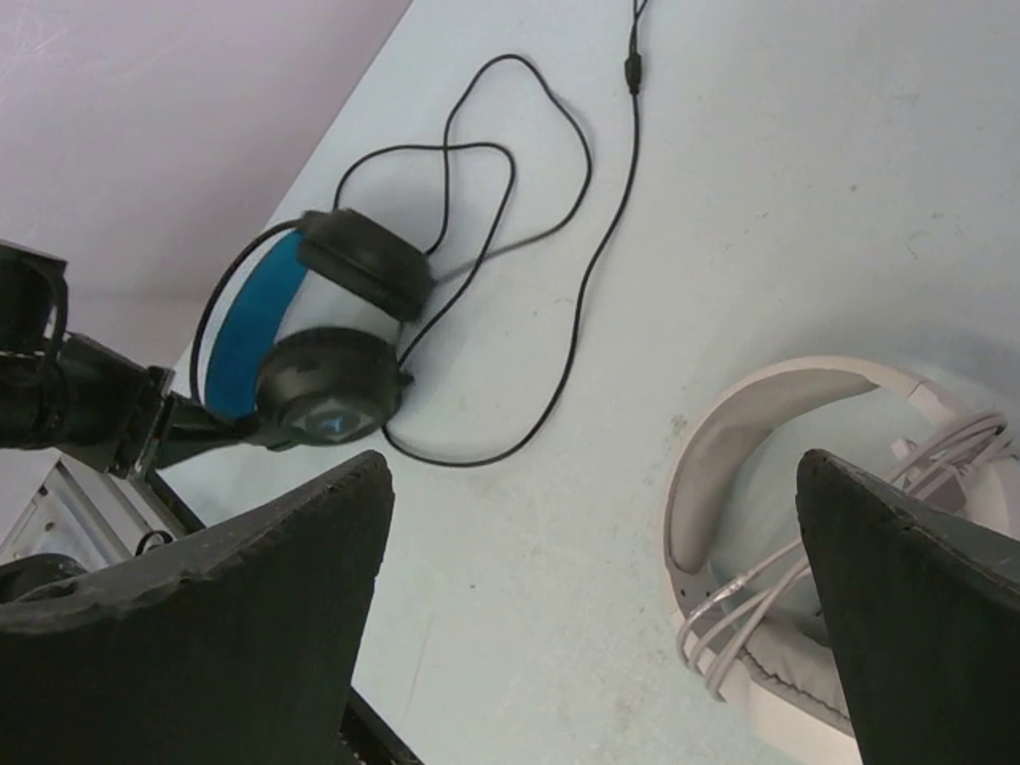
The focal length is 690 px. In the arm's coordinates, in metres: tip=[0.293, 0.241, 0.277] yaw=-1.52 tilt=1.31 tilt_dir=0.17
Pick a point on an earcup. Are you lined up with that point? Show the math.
Earcup: pixel (332, 381)
Where the gripper would land if it went straight down: (803, 590)
Offset right in the image ~ -0.282 m
Offset up in the image ~ 0.143 m
Image right, in the arm's axes = (cos(yaw), sin(yaw)) = (cos(-1.52), sin(-1.52)) = (0.051, -0.999)
Image up, in the arm's axes = (-sin(yaw), cos(yaw)) = (0.999, 0.051)
Move = offset right * image right + offset up * image up = -0.282 * (0.051, -0.999) + 0.143 * (0.999, 0.051) = (0.128, 0.289) m
Goal = tip + move = (0.293, 0.241) + (0.128, 0.289) = (0.421, 0.530) m
Length of the move = sqrt(0.128**2 + 0.289**2) = 0.316 m
Lined up (within 0.02 m)? 0.316 >= 0.02, so no
